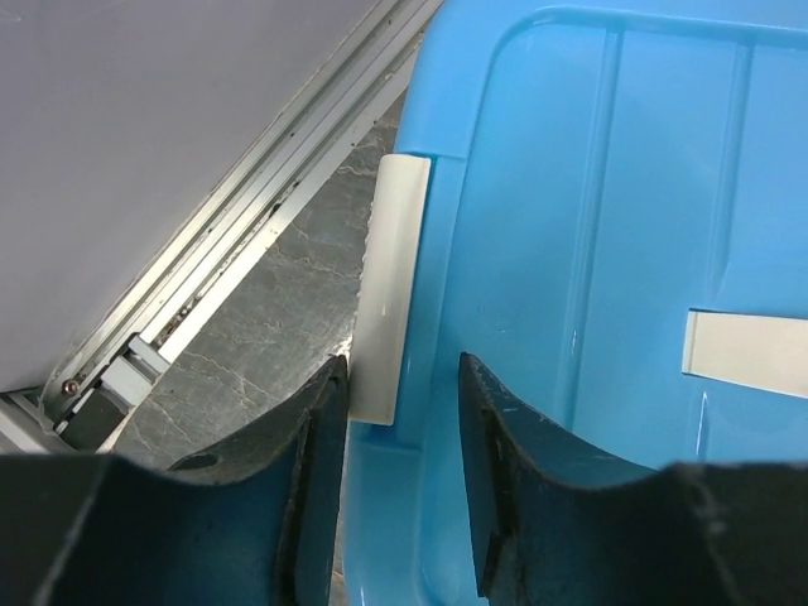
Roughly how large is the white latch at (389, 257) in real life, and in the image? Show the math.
True size ≈ 8.2 cm
Opposite edges: (366, 421), (405, 155)
Size in pixels = sqrt((405 - 366)^2 + (421 - 155)^2) = 269 px
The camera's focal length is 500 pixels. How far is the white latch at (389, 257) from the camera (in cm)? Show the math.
Depth = focal length * true size / size in pixels = 500 * 8.2 / 269 = 15.2 cm
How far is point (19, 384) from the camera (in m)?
0.35
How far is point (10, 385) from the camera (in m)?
0.34
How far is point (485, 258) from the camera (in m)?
0.16
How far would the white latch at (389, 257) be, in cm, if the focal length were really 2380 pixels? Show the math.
Depth = focal length * true size / size in pixels = 2380 * 8.2 / 269 = 72.6 cm
